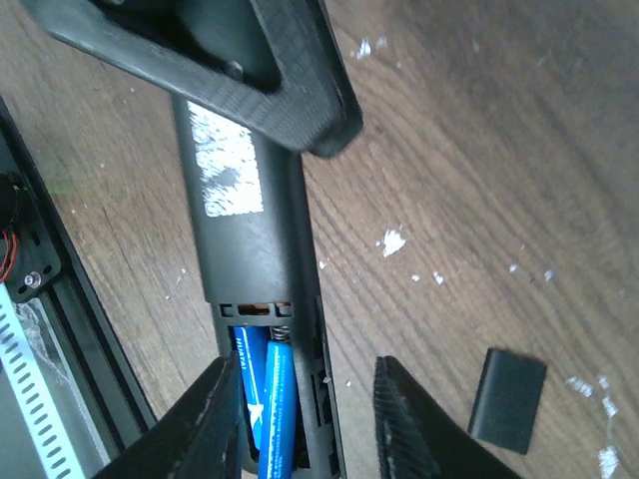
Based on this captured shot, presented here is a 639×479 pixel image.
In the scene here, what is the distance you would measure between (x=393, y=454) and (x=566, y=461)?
0.263m

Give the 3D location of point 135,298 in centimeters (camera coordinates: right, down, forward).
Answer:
(-16.8, 5.5, 35.8)

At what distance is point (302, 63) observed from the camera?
9.1cm

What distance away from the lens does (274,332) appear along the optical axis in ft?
0.392

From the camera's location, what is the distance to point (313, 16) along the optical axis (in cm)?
9.2

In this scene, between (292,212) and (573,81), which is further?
(573,81)

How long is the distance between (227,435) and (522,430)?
0.843 ft

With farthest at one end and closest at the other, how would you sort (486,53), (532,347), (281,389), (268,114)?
(486,53), (532,347), (281,389), (268,114)

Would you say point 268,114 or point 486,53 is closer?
point 268,114

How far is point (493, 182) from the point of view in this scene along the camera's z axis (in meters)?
0.288

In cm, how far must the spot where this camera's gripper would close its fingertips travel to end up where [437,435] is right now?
4.1

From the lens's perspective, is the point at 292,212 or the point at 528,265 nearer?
the point at 292,212

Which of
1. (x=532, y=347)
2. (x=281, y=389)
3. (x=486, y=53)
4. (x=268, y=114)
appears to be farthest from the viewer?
(x=486, y=53)

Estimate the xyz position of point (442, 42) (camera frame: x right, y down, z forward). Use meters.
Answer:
(0.099, -0.156, 0.306)

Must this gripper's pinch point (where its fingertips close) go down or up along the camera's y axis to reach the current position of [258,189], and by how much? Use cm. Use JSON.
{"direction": "up", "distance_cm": 4.8}

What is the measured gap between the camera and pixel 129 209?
0.367m

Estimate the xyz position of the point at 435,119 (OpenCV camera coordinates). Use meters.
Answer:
(0.092, -0.094, 0.302)

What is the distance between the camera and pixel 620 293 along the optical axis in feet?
0.859

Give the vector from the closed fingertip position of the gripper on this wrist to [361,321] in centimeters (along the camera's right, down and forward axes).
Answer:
(3.3, 3.0, 20.8)

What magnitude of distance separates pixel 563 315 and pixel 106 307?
383mm

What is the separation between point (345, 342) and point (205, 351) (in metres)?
0.124

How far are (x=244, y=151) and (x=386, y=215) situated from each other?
21.2 centimetres

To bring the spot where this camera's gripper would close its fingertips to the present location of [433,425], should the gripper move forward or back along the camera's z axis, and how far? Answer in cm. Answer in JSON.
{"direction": "back", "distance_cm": 3.4}

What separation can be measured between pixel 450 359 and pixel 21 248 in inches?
16.19

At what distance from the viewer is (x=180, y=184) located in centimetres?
35.5

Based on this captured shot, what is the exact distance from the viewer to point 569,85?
0.281 meters

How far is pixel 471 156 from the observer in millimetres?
293
